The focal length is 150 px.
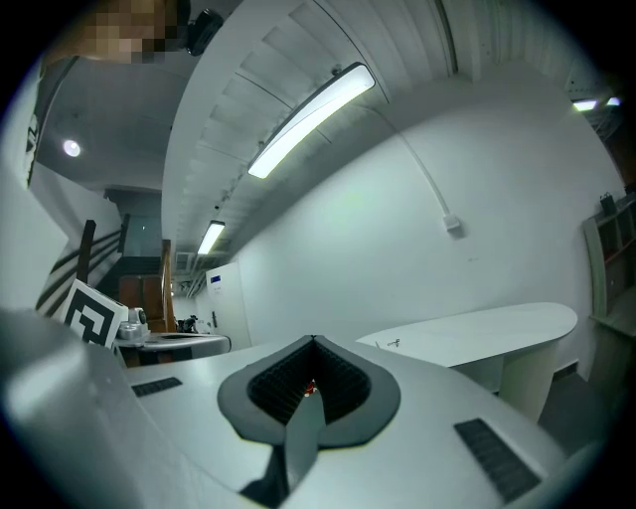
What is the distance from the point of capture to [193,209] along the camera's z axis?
1655 millimetres

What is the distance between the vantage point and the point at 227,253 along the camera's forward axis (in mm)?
2925

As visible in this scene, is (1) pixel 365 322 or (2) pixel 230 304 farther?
(2) pixel 230 304

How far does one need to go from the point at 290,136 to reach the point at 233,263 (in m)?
2.394

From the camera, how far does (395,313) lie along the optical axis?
3.242 feet

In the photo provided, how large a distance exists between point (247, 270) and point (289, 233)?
1150mm

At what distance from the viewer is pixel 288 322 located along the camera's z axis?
171.4 centimetres

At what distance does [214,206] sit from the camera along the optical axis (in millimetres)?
1764

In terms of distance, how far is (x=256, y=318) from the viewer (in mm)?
2208

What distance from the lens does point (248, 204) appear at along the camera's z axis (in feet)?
6.569

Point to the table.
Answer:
(488, 333)

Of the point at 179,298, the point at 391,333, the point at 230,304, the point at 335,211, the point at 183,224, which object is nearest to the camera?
the point at 391,333

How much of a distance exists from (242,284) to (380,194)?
8.100ft

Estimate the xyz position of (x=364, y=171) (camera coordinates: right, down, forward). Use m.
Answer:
(0.416, -0.759, 1.129)

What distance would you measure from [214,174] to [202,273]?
124.06 inches

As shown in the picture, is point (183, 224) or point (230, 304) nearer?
point (183, 224)

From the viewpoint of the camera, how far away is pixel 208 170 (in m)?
1.230

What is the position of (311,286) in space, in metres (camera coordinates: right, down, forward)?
(-0.034, 0.255, 1.492)
